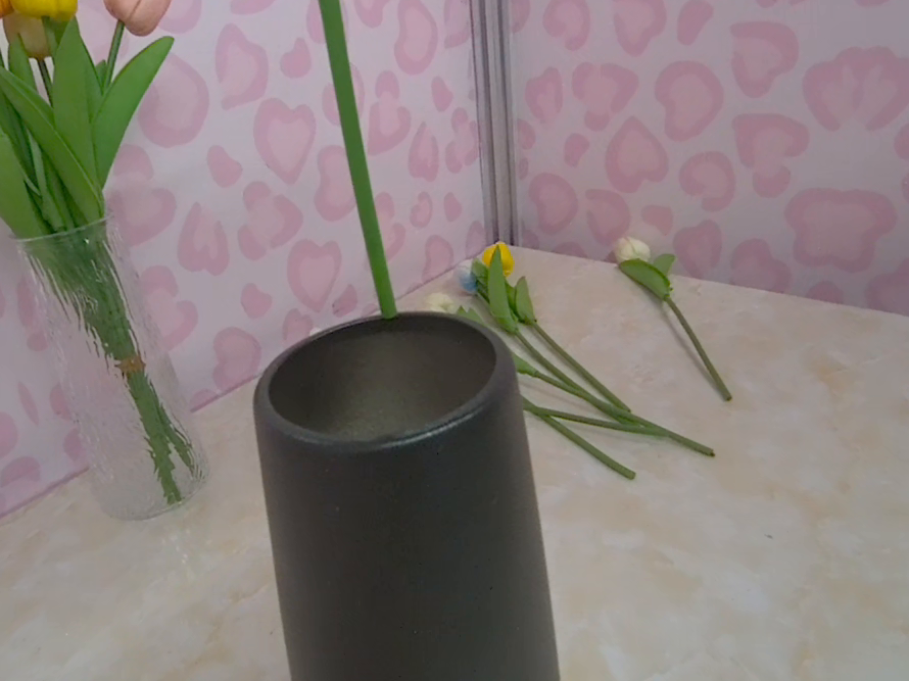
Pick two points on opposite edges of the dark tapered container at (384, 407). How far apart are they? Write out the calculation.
Physical span ≈ 7.5 cm
Edge pixels: (291, 675), (553, 638)
Apparent span = sqrt((553 - 291)^2 + (675 - 638)^2) = 265 px
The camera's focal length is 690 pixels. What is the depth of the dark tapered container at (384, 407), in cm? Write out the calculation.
Depth = focal length * physical span / apparent span = 690 * 7.5 / 265 = 19.5 cm
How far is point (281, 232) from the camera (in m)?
0.69
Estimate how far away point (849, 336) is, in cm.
56.6
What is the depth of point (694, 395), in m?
0.53
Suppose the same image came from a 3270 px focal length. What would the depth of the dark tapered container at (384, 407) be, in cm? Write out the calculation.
Depth = focal length * physical span / apparent span = 3270 * 7.5 / 265 = 92.5 cm
